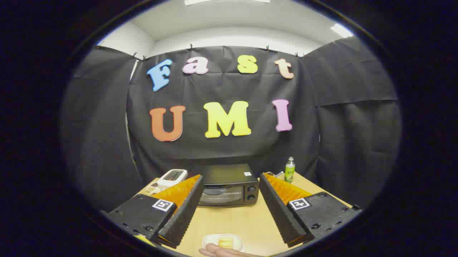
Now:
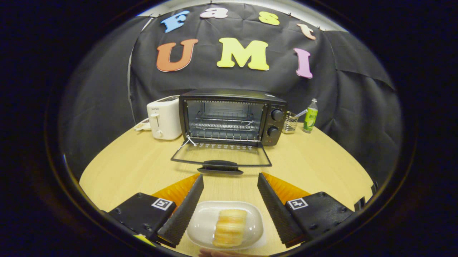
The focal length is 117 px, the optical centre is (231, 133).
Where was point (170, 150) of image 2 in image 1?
hidden
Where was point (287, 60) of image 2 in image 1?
[267, 118]
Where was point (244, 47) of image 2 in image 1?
[227, 112]
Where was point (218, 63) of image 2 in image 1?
[206, 134]
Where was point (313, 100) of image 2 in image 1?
[290, 158]
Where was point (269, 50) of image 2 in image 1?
[249, 110]
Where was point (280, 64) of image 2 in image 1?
[261, 124]
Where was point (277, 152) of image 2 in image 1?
[258, 207]
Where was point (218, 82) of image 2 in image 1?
[208, 151]
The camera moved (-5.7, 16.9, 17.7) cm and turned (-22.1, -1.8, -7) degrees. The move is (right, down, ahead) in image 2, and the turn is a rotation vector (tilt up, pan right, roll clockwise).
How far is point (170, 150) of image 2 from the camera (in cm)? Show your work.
Same point in image 1: hidden, so can't triangulate
Depth by eye ~ 35.3 cm
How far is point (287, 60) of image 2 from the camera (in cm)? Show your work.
Same point in image 1: (267, 118)
Lens distortion: too large to triangulate
Depth by eye ~ 60.8 cm
